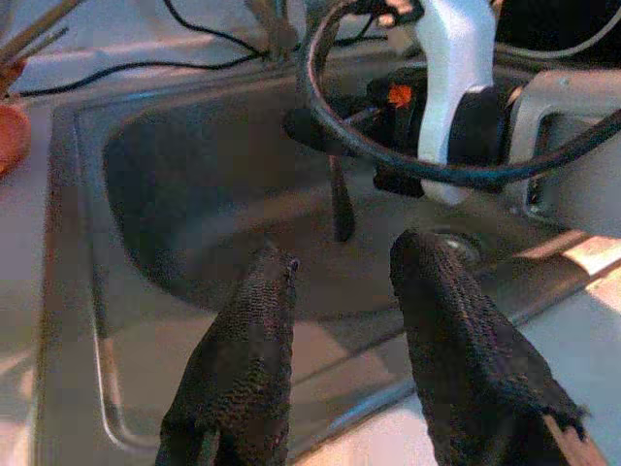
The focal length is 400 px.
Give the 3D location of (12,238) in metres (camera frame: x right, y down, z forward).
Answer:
(-0.163, 0.003, 0.210)

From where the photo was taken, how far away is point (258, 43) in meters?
0.49

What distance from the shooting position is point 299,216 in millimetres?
512

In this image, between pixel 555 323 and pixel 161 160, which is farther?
pixel 161 160

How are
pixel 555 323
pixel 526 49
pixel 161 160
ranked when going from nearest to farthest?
pixel 555 323, pixel 161 160, pixel 526 49

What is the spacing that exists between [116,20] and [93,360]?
417 millimetres

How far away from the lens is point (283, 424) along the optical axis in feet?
0.23

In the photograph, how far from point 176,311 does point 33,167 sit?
0.668ft

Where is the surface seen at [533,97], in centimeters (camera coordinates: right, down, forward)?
(8.3, -5.1, 14.6)

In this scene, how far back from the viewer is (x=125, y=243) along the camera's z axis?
0.676ft

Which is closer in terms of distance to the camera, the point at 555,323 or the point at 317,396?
the point at 317,396

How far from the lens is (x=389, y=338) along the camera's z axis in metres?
0.14

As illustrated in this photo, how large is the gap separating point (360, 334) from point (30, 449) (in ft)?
0.35

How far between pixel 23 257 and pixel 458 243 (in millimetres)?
447

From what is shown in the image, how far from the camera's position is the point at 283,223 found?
0.50 metres

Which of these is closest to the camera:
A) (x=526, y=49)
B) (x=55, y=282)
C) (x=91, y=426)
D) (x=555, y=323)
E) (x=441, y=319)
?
(x=441, y=319)

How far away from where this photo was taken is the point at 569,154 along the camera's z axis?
4.90 inches

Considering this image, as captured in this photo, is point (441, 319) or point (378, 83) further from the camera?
point (378, 83)

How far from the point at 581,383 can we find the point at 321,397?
0.282ft

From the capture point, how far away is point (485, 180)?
12.2cm

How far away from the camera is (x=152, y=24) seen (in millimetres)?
436

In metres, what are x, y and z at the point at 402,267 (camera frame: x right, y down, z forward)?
(0.021, 0.008, 0.093)

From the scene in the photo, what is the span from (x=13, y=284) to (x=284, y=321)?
0.17m
